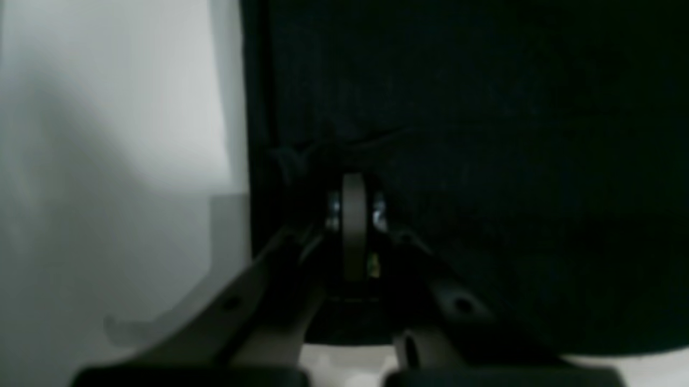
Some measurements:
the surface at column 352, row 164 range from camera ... 11.5 cm
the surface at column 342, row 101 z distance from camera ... 11.7 cm
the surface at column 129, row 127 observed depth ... 11.6 cm
